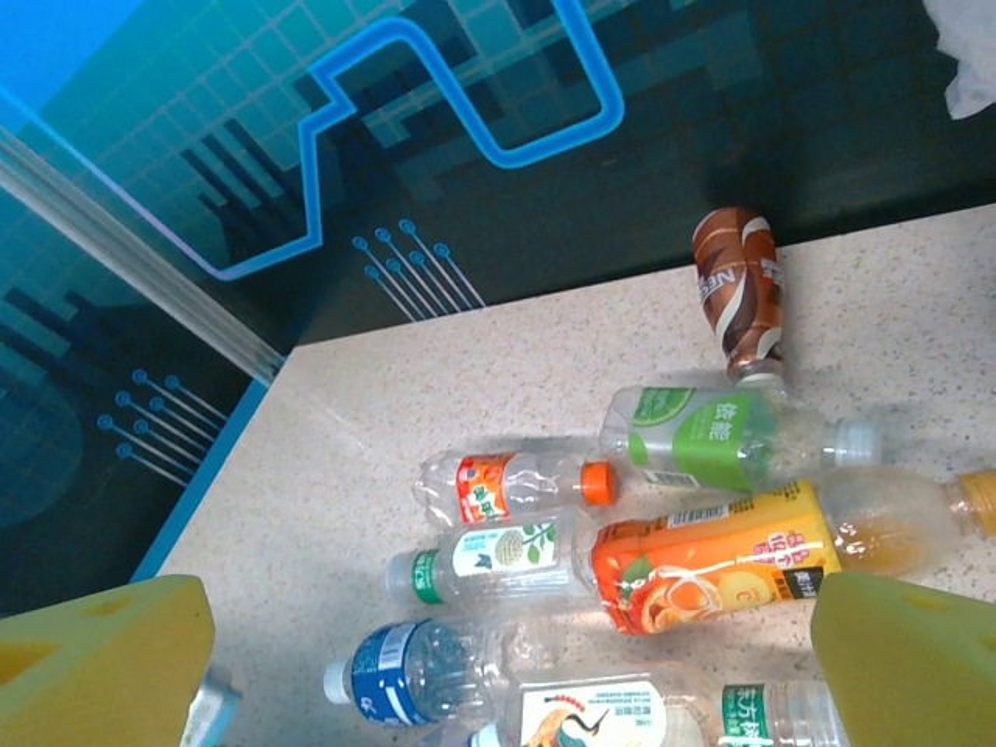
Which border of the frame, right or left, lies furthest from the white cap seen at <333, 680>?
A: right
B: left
A
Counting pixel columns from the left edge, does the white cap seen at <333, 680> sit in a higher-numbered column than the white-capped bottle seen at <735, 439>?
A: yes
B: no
B
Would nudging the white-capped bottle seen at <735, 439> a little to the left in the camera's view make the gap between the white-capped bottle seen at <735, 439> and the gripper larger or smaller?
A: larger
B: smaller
B
